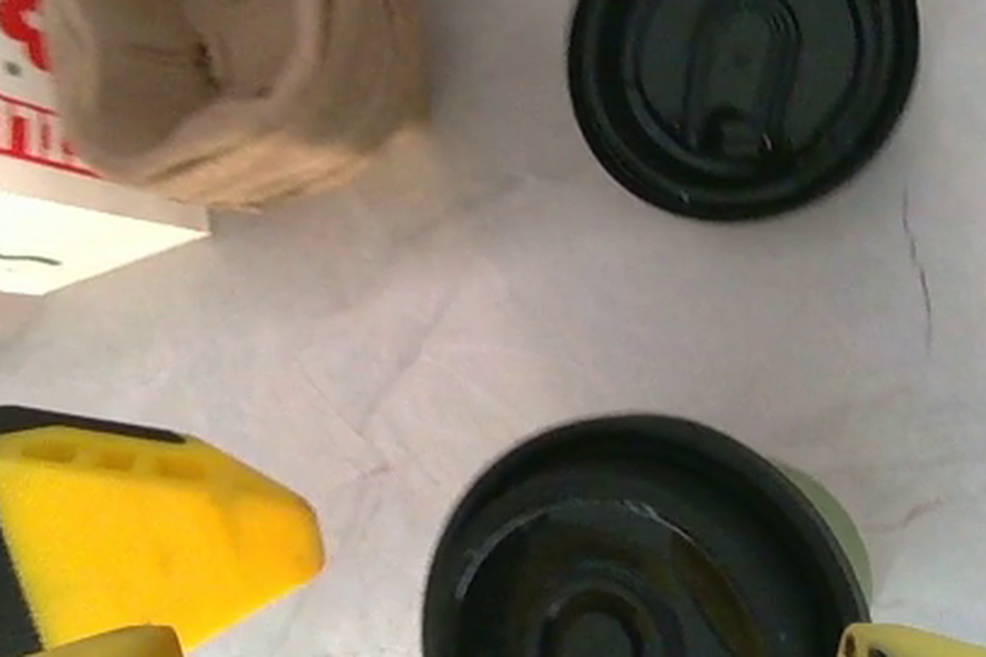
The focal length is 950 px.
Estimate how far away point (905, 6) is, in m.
0.227
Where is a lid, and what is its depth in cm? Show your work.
Pixel: (743, 37)
Edge pixels: (571, 45), (917, 45)
Size in pixels = 917 - 571 = 346 px
Physical size ≈ 8.8 cm
Depth = focal length * physical size / size in pixels = 950 * 8.8 / 346 = 24.2 cm
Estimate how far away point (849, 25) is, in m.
0.248
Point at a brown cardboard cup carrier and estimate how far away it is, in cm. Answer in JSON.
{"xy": [233, 22], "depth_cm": 32.0}
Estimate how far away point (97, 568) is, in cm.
17.7
